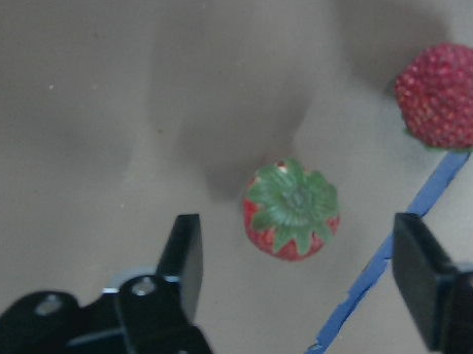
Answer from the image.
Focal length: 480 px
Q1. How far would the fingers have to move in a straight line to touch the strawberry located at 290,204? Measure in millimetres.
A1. 12

